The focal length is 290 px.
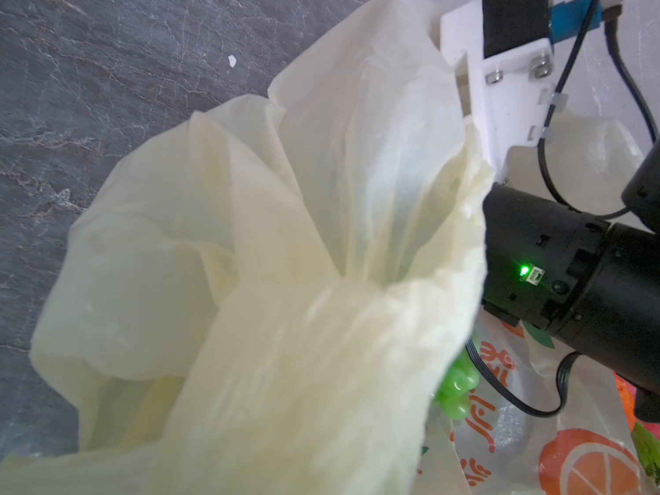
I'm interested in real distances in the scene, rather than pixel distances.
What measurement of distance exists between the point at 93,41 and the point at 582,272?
270 mm

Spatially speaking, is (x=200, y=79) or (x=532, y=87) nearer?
(x=532, y=87)

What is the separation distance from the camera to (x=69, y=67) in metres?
0.154

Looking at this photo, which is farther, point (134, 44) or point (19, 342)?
point (134, 44)

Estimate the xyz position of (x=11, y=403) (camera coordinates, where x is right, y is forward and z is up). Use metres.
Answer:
(-0.136, 0.114, -0.063)

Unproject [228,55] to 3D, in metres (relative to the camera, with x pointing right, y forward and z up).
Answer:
(-0.078, 0.215, 0.137)

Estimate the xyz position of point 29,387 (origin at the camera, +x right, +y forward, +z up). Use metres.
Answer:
(-0.133, 0.118, -0.058)

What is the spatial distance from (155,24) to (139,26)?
0.011 metres

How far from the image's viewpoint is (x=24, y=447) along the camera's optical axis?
0.371 ft

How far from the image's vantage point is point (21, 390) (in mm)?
116

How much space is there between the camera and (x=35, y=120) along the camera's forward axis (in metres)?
0.139

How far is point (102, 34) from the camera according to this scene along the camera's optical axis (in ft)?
0.551

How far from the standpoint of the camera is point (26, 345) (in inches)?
4.72

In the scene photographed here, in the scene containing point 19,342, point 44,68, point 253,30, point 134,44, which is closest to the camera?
point 19,342

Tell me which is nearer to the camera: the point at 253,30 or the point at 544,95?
the point at 544,95

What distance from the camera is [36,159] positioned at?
0.446ft

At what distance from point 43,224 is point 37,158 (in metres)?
0.033

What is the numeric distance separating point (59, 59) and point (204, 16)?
0.106m

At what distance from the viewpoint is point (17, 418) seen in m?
0.114

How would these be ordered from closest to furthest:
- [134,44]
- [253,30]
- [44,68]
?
1. [44,68]
2. [134,44]
3. [253,30]

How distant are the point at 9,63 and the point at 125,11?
0.252 feet

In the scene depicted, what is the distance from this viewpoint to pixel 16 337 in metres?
0.119

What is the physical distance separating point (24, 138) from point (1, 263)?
0.061 metres
